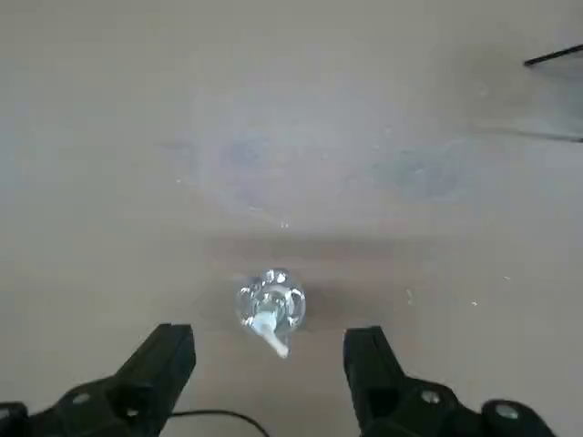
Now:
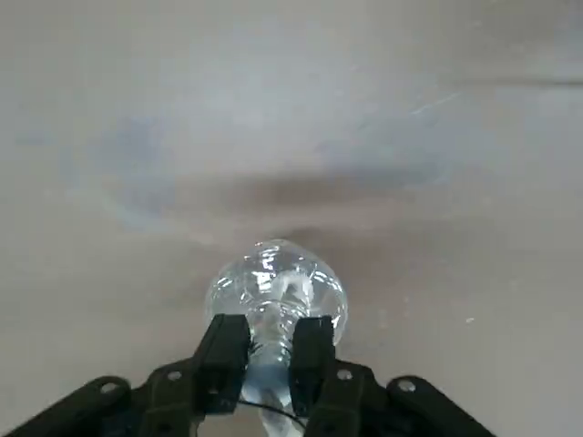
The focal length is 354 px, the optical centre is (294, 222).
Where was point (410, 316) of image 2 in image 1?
[431, 296]
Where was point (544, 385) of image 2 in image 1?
[532, 363]
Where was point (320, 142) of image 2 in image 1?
[375, 162]
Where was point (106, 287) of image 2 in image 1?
[209, 253]
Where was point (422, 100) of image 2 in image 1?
[447, 139]
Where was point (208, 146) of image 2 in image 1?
[297, 158]
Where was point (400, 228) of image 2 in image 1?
[427, 228]
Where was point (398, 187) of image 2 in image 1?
[428, 198]
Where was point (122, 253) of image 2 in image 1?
[225, 229]
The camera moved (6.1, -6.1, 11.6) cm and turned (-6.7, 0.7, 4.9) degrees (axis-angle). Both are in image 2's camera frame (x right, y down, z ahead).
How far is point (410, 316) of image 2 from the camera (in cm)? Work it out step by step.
Match in image 1: (431, 296)
Lens distortion: small
With the camera's turn undone = (431, 296) rotated by (6.7, -0.7, -4.9) degrees = (428, 242)
Parallax in y = 242 - 316 = -74 px
Pixels from centre = 242 - 222 = 20 px
Depth = (focal length · move down - pixels from centre · move ahead) / parallax = (354 · (-6.1) - 20 · 11.6) / (-74) = (-2159.4 - 232) / (-74) = -2391.4 / (-74) = 32.3 cm
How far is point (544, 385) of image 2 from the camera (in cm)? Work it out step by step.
Match in image 1: (532, 363)
Lens distortion: small
With the camera's turn undone = (532, 363) rotated by (6.7, -0.7, -4.9) degrees = (527, 297)
Parallax in y = 297 - 385 = -88 px
Pixels from centre = 297 - 222 = 75 px
Depth = (focal length · move down - pixels from centre · move ahead) / parallax = (354 · (-6.1) - 75 · 11.6) / (-88) = (-2159.4 - 870) / (-88) = -3029.4 / (-88) = 34.4 cm
